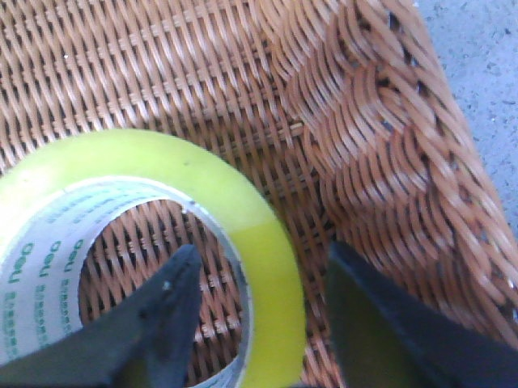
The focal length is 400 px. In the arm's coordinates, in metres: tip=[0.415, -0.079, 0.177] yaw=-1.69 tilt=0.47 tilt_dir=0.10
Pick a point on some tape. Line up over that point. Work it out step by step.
Tape: at (61, 194)
Where the gripper would land: (258, 291)
Gap right in the image: about -0.060 m
Gap up in the image: about 0.026 m
Image right, in the arm's axes = (cos(yaw), sin(yaw)) = (cos(-1.69), sin(-1.69)) = (-0.119, -0.993)
Image up, in the arm's axes = (-sin(yaw), cos(yaw)) = (0.993, -0.119)
Move = gap right * image right + gap up * image up = -0.060 * (-0.119, -0.993) + 0.026 * (0.993, -0.119) = (0.033, 0.056) m
New position = tip + move = (0.415, -0.079) + (0.033, 0.056) = (0.448, -0.023) m
Distance to move = sqrt(0.033^2 + 0.056^2) = 0.065 m
Already lined up (within 0.02 m)? 0.065 >= 0.02, so no
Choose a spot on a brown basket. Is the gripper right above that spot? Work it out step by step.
Brown basket: at (322, 97)
Where the gripper would land: (258, 291)
Gap right in the image: about 0.019 m
Gap up in the image: about 0.067 m
Image right, in the arm's axes = (cos(yaw), sin(yaw)) = (cos(-1.69), sin(-1.69)) = (-0.119, -0.993)
Image up, in the arm's axes = (-sin(yaw), cos(yaw)) = (0.993, -0.119)
Move = gap right * image right + gap up * image up = 0.019 * (-0.119, -0.993) + 0.067 * (0.993, -0.119) = (0.064, -0.027) m
New position = tip + move = (0.415, -0.079) + (0.064, -0.027) = (0.479, -0.106) m
Distance to move = sqrt(0.064^2 + (-0.027)^2) = 0.069 m
Lined up (within 0.02 m)? 0.069 >= 0.02, so no
